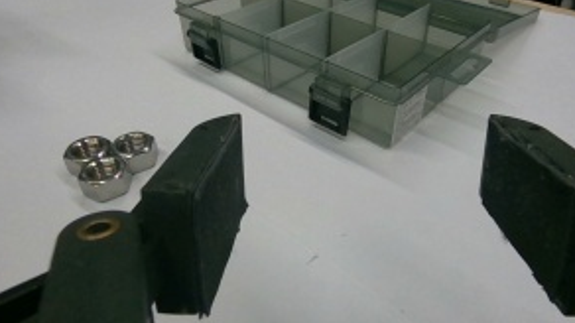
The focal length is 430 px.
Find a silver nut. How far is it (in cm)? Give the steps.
Location: (136, 148)
Endpoints: (135, 132), (135, 172)
Size in the image = 172 − 132 = 40 px
Physical size ≈ 2.1 cm
Distance = focal length × physical size / size in the image = 430 × 2.1 / 40 = 22.6 cm
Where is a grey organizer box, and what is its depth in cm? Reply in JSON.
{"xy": [357, 28], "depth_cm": 29.9}
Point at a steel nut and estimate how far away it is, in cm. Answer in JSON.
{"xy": [91, 148], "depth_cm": 22.1}
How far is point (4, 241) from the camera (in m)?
0.186
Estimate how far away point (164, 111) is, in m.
0.272
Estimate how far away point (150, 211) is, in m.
0.067
